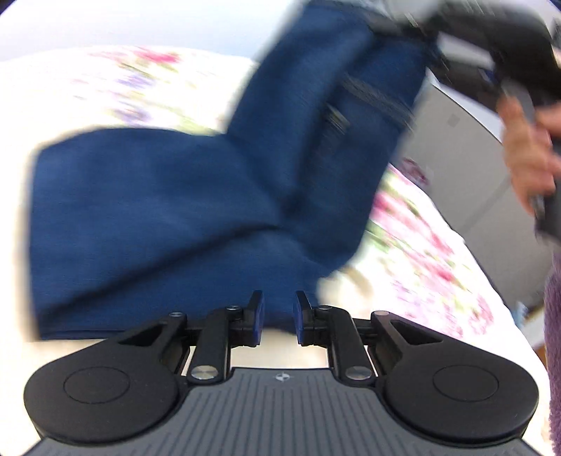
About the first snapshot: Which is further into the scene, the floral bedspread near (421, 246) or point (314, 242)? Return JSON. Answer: {"value": "floral bedspread near (421, 246)"}
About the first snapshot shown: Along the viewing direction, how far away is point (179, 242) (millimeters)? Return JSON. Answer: {"value_mm": 210}
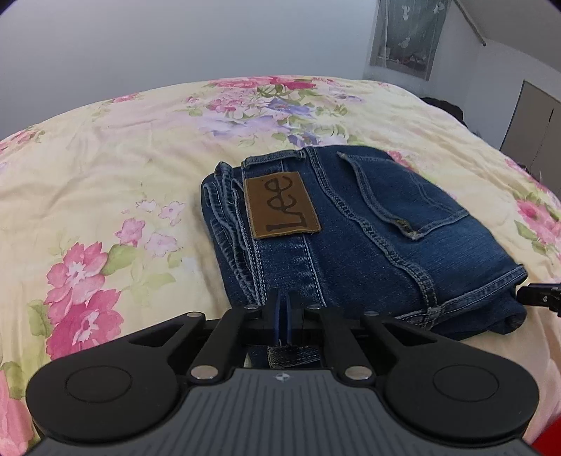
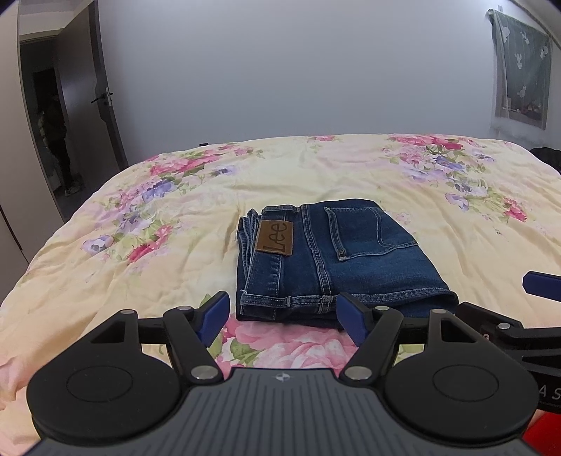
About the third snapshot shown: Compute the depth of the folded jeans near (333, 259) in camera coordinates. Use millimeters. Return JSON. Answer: {"value_mm": 340}
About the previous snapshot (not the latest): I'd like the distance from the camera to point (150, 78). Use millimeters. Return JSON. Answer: {"value_mm": 1288}
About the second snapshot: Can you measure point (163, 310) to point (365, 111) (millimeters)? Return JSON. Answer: {"value_mm": 534}
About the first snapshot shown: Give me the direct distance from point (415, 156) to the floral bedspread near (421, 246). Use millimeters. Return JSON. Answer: {"value_mm": 2633}
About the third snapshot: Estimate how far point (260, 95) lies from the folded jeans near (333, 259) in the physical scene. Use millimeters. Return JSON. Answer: {"value_mm": 1794}
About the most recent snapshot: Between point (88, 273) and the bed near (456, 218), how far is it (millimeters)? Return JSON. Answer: {"value_mm": 716}
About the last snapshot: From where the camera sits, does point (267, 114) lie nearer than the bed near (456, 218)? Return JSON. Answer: {"value": false}
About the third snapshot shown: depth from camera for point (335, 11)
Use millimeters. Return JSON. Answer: {"value_mm": 1337}
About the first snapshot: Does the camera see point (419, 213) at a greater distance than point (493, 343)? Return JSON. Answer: {"value": true}
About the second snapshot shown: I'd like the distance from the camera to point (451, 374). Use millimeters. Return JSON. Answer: {"value_mm": 51}
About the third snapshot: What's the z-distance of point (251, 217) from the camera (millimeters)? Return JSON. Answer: {"value_mm": 442}
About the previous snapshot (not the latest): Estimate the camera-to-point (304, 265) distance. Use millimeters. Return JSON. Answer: {"value_mm": 181}
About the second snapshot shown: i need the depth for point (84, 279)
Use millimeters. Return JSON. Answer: {"value_mm": 180}
